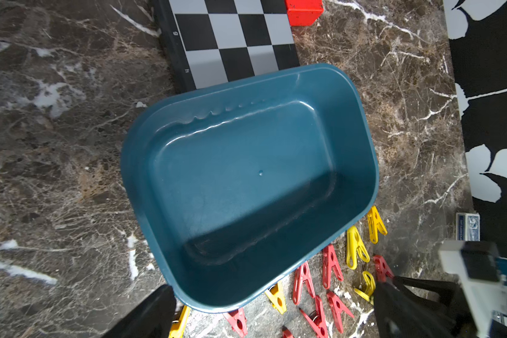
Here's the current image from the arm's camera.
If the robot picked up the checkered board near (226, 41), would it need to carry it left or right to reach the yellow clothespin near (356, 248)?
right
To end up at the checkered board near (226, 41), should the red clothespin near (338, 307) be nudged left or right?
left
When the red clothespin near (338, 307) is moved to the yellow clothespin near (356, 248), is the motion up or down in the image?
up
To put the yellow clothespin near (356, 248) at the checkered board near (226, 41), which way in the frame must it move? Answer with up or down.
up
